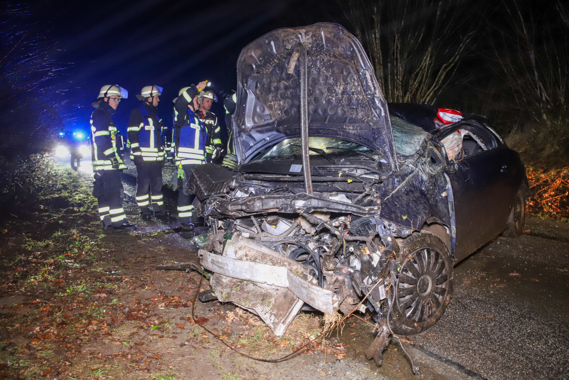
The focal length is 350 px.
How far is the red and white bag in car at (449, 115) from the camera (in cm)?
449.6
